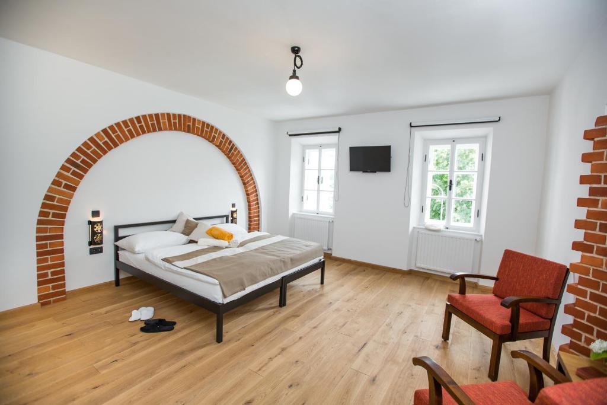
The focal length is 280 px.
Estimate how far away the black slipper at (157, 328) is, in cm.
259.8
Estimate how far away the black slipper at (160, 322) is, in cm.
270.3
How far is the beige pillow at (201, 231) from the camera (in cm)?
383.0
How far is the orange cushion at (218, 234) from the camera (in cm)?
370.5
